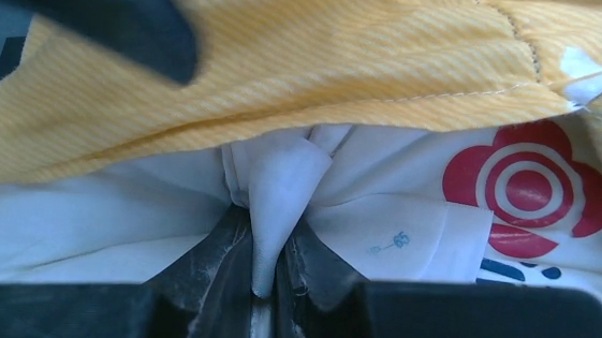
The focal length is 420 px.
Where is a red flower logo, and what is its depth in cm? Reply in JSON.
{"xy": [526, 177], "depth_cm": 11.3}
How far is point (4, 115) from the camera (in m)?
0.109
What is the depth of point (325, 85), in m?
0.097
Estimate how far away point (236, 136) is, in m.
0.100
